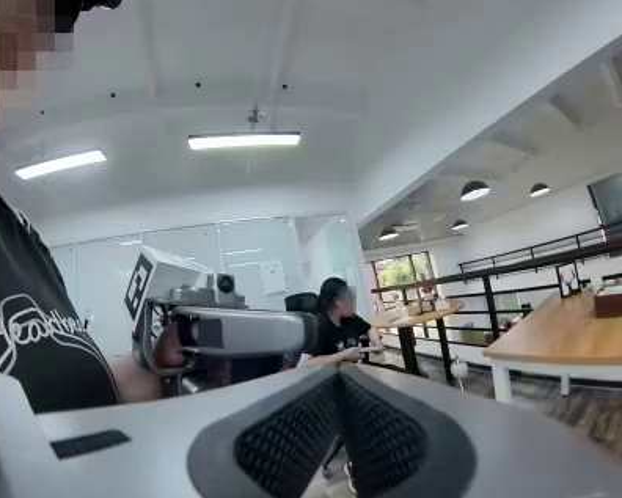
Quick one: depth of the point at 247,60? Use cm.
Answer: 237.6 centimeters
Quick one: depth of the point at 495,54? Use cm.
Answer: 135.3 centimeters
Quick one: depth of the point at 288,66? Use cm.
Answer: 253.9 centimeters
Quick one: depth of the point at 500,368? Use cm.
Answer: 73.5 centimeters
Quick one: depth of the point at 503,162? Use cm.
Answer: 457.9 centimeters
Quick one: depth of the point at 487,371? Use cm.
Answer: 184.0 centimeters
